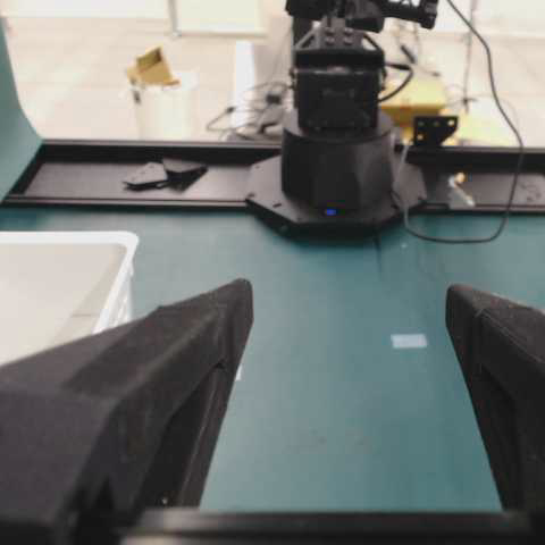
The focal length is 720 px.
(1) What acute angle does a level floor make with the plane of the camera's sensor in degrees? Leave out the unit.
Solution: 58
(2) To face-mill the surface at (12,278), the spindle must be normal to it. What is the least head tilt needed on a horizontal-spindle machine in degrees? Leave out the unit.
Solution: 7
